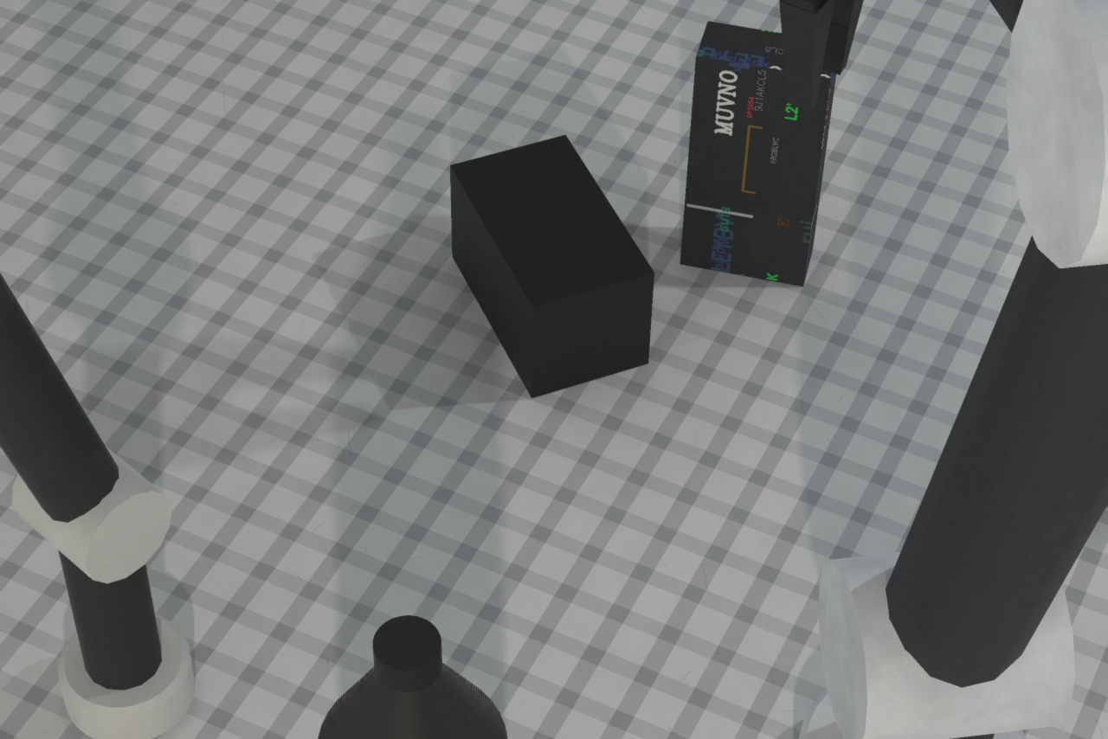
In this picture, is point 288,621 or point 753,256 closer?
point 288,621

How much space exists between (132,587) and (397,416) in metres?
0.297

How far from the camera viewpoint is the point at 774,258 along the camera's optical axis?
5.178 feet

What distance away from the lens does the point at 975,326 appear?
5.143 ft

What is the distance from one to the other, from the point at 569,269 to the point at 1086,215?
723mm

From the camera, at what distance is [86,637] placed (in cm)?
127.7

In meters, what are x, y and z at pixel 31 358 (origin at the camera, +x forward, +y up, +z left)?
(1.089, 0.005, 0.250)

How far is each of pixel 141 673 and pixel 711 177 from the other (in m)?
0.516

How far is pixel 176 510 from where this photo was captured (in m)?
1.444

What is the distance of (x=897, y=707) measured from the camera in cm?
116.0

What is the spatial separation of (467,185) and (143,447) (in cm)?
27.7

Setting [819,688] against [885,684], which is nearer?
[885,684]

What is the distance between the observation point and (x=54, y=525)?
119.8 cm

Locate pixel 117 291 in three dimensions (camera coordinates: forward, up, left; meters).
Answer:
(1.579, 0.054, 0.303)

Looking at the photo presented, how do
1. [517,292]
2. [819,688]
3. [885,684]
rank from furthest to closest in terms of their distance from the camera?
[517,292] > [819,688] > [885,684]

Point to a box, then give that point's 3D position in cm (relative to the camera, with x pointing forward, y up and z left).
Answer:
[752,160], at (152.0, 14.0, -13.3)

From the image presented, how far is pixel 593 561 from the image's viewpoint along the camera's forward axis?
1.421 metres

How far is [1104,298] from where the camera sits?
2.786 ft
